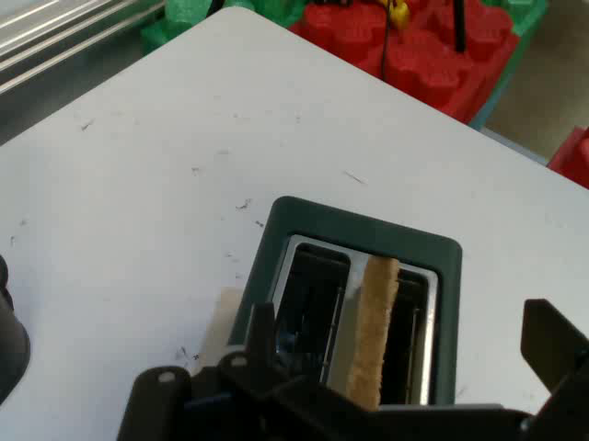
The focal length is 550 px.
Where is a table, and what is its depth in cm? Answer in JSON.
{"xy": [185, 138], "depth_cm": 60.0}
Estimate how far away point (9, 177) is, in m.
0.535
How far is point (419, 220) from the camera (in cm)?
57.4
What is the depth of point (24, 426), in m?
0.401
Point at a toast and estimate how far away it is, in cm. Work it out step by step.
Position in the image: (376, 325)
Opposite edges: (355, 330), (387, 335)
Size in the image = √((387 - 355)² + (335 - 330)²) = 32 px
Actual size ≈ 1.4 cm
Depth = focal length × actual size / size in the image = 550 × 1.4 / 32 = 24.1 cm
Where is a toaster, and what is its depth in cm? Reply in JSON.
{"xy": [363, 231], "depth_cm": 34.1}
